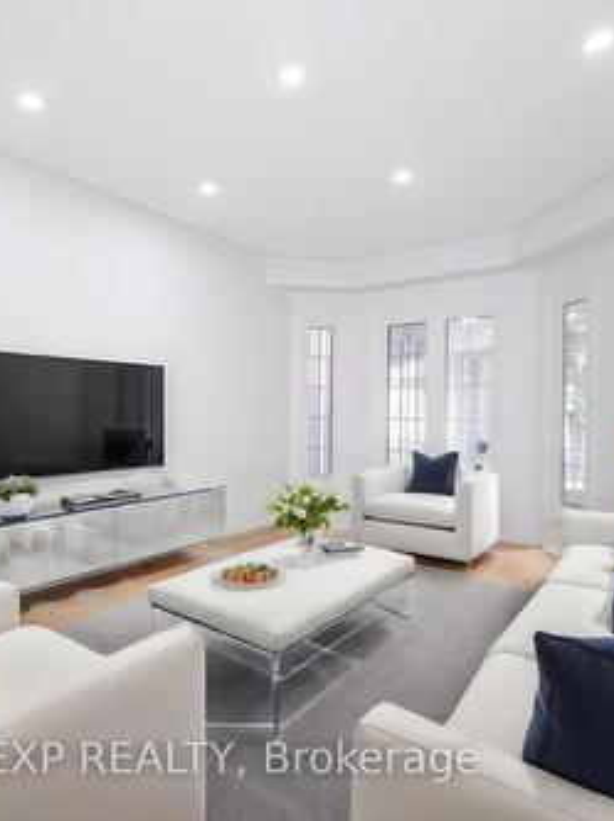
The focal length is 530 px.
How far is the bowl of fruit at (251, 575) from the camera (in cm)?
259.4
